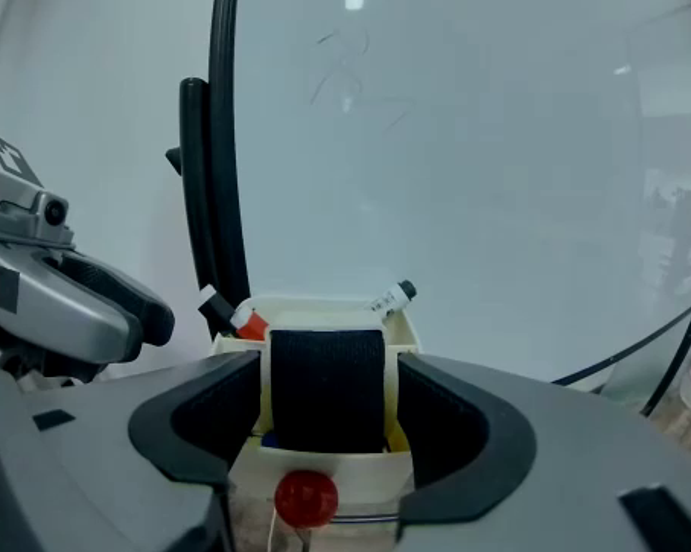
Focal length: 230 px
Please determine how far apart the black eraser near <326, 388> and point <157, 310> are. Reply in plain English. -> I get 4.0 inches.
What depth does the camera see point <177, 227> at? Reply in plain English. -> The camera is 6.3 inches from point <177, 227>.
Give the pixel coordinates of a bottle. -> The camera can't see the bottle from here.
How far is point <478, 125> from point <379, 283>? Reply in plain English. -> Roughly 5.3 inches in a straight line.
